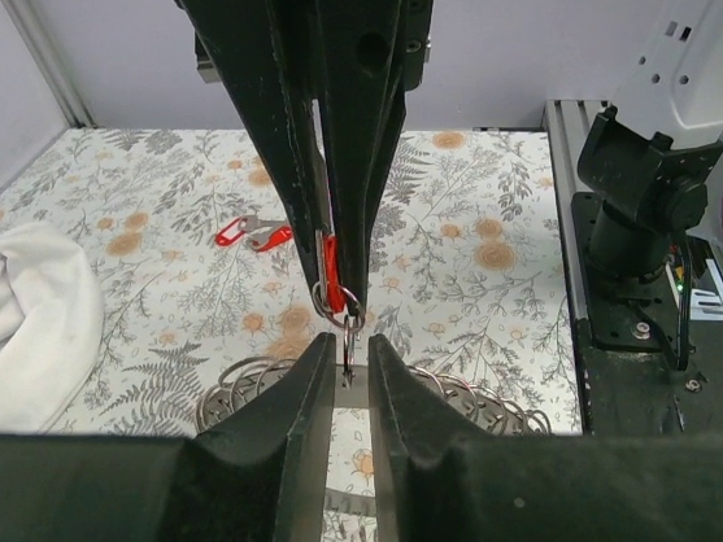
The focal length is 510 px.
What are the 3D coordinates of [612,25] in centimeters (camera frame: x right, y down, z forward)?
(30.7, -30.1, 61.7)

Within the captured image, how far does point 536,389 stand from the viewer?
1.276 feet

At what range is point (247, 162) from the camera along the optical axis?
65.9 cm

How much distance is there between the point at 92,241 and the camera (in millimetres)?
574

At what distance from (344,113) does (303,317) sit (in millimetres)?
354

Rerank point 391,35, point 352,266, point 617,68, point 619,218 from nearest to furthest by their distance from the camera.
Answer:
point 391,35
point 352,266
point 619,218
point 617,68

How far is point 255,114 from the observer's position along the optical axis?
12.5cm

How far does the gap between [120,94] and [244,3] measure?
2.644 ft

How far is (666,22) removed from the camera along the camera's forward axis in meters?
0.321

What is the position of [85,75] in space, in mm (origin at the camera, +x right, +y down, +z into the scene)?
(-430, -304, 781)

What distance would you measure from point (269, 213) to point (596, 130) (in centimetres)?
34.8

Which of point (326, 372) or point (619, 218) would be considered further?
point (619, 218)

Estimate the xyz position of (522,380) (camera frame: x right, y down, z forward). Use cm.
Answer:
(12.7, 8.6, 39.6)

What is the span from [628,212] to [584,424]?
6.34 inches

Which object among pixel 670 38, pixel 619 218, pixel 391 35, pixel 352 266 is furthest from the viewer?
pixel 619 218

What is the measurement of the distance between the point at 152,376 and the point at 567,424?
340 millimetres

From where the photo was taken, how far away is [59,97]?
795 mm

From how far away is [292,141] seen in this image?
12.9cm

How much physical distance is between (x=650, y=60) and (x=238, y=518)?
388mm

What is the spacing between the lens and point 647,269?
42.8 centimetres

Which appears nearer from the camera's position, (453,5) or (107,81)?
(453,5)

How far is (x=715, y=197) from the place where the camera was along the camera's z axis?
522mm

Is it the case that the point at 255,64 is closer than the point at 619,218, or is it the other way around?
the point at 255,64
